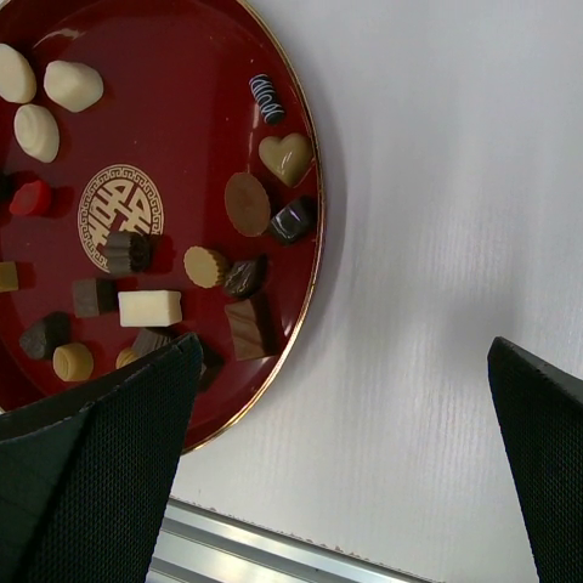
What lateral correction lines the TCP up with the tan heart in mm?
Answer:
33mm left, more or less.
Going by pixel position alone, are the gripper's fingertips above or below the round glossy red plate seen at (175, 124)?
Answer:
The gripper's fingertips appear below the round glossy red plate seen at (175, 124) in the picture.
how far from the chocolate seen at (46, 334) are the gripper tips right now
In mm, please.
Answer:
About 254mm straight-line.
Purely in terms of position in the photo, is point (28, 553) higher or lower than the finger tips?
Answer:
Point (28, 553) is lower in the photo.
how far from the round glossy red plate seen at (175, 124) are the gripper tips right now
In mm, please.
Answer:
Roughly 208mm.
